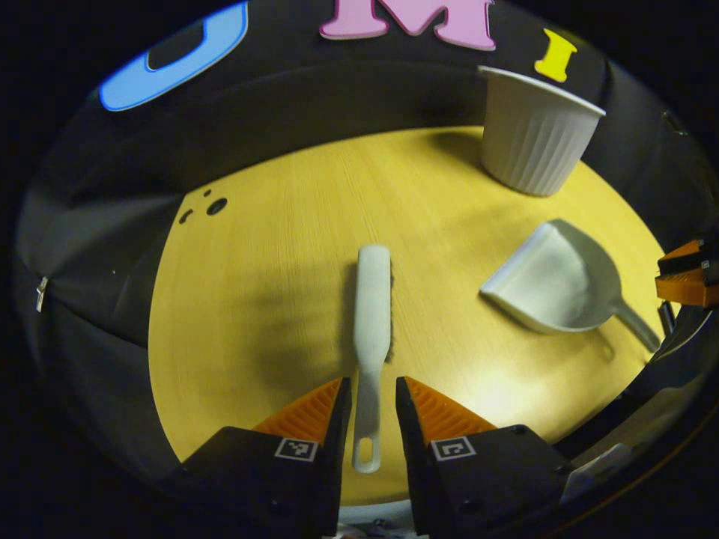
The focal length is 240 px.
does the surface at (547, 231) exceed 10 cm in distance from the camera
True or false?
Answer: true
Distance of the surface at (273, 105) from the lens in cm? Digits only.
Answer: 33.2
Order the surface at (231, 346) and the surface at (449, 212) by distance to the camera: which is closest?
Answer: surface at (231, 346)
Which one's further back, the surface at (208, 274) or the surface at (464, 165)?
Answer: surface at (464, 165)
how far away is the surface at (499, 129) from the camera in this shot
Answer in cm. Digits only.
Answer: 27.3
